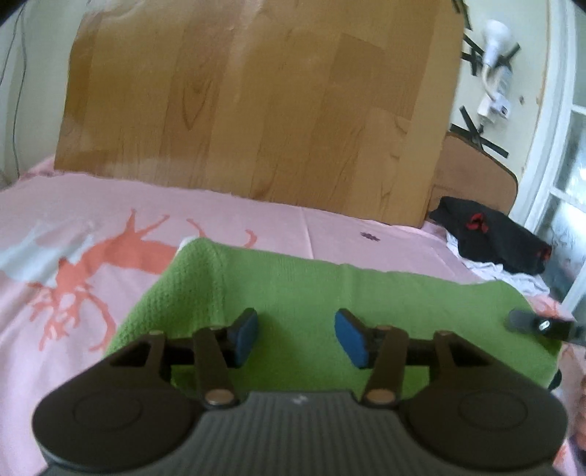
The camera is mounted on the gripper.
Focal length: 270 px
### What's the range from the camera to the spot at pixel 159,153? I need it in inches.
The spot at pixel 159,153 sits about 16.6 inches away.

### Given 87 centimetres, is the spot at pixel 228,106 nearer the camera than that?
Yep.

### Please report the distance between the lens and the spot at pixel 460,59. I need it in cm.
That's 40.5 centimetres.

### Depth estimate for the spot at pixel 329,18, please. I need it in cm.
Estimated at 35.0 centimetres.

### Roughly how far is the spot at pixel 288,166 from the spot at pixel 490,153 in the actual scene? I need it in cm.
About 51.3 centimetres.

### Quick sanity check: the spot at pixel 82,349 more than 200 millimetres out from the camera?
Nope.

